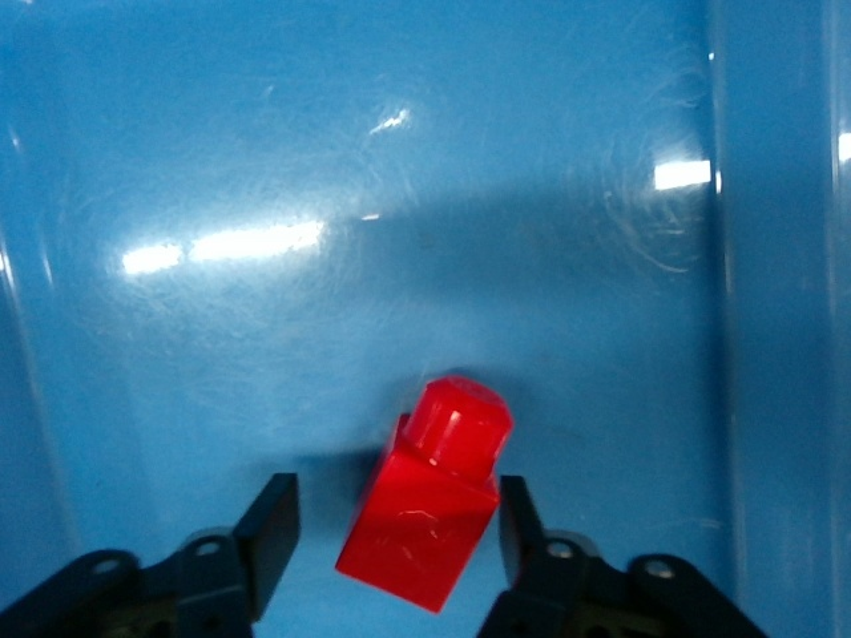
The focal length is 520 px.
Judging by the image, how wide do you think the small red block at pixel (426, 505) is? (Unit: cm)
=> about 3.2 cm
Camera-to-small red block at pixel (426, 505) range? (Unit: cm)
=> about 13.4 cm
What length does the small red block at pixel (426, 505) have? (Unit: cm)
=> about 6.1 cm
